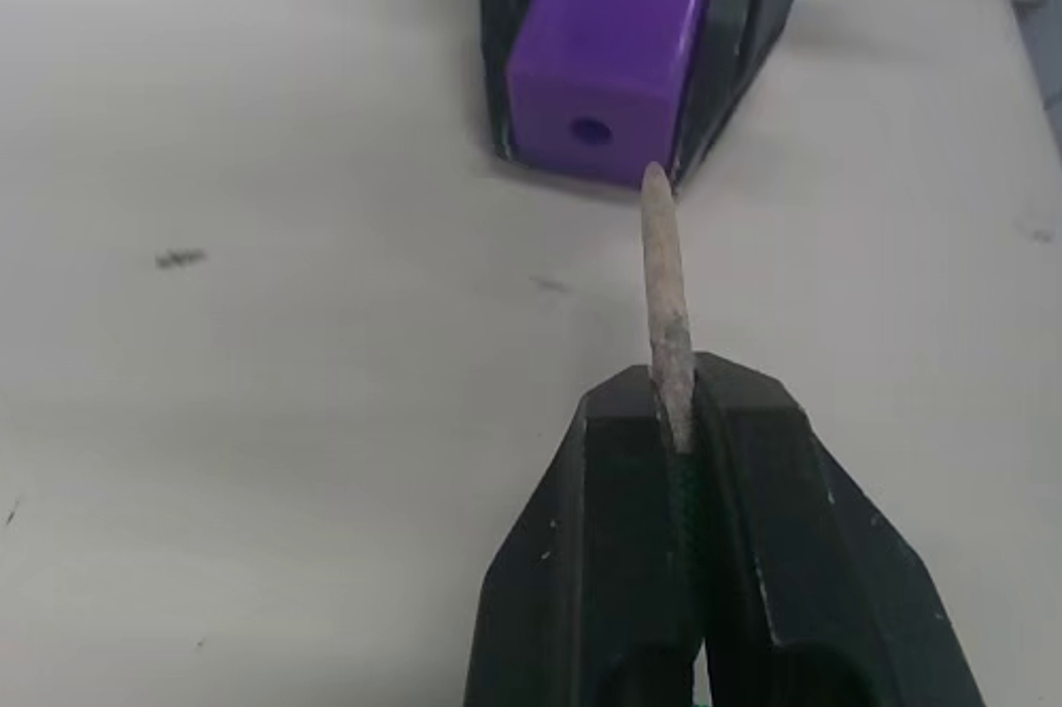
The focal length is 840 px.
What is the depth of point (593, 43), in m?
0.14
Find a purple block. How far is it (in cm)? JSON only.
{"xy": [600, 58], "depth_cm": 13.9}
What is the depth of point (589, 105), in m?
0.14
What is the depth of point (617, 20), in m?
0.14
